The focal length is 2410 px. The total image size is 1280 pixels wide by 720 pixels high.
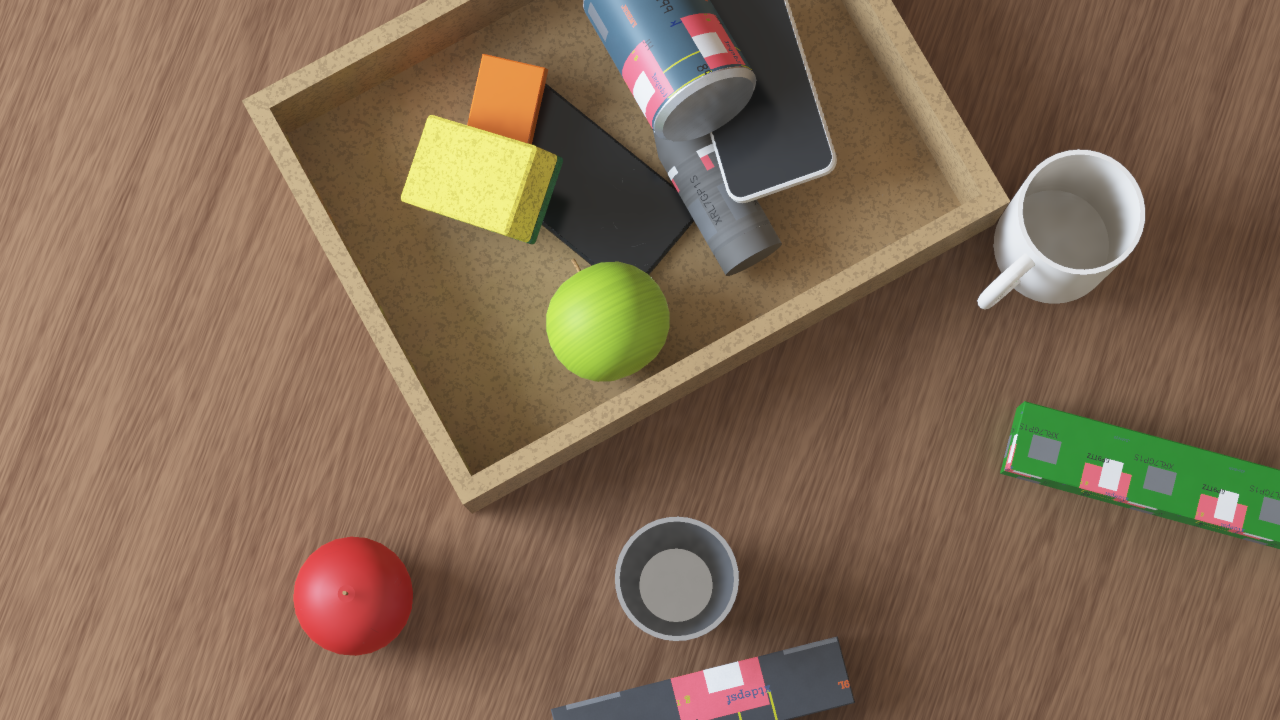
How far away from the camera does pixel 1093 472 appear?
1556 mm

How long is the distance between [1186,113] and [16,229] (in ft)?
2.606

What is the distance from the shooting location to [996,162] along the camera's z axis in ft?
5.327

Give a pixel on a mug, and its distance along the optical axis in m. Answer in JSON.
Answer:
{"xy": [1067, 228], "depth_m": 1.613}

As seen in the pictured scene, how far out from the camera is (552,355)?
5.265ft

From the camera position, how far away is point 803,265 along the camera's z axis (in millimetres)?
1612

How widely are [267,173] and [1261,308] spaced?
67.4 cm

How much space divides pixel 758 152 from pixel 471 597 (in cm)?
34.8

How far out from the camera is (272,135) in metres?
1.554

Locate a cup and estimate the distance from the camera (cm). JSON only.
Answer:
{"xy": [676, 578], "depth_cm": 158.2}

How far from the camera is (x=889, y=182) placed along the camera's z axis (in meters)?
1.619

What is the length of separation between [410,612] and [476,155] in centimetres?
29.8

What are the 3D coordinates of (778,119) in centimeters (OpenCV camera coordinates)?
(9.0, -15.7, 156.9)

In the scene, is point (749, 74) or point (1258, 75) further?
point (1258, 75)

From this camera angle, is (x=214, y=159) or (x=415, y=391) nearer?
(x=415, y=391)

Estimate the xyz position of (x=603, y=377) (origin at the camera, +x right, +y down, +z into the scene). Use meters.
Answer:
(-0.024, 0.011, 1.552)

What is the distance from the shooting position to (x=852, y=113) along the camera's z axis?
1626mm

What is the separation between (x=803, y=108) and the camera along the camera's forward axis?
156.6 cm
